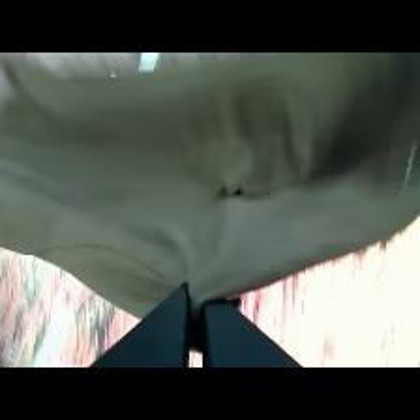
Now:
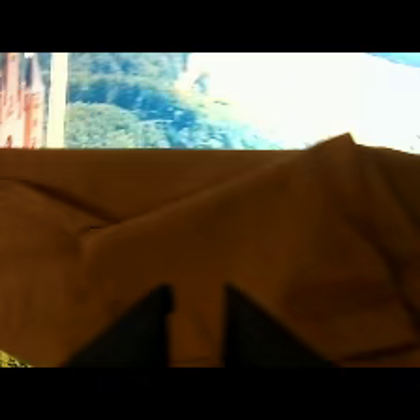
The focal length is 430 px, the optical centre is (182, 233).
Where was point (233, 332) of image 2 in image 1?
on the gripper
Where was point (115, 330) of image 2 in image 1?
on the gripper
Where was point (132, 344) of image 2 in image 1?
on the gripper
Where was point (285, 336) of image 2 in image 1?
on the gripper
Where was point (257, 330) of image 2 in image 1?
on the gripper
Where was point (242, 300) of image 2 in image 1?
on the gripper
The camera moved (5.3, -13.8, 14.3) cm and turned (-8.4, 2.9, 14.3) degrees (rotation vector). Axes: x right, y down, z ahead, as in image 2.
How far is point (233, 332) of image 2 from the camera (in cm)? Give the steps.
In image 1: it moves with the camera, so can't triangulate
Depth by eye ≈ 13.5 cm
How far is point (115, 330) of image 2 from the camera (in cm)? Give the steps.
In image 1: it moves with the camera, so can't triangulate
Depth by eye ≈ 12.2 cm
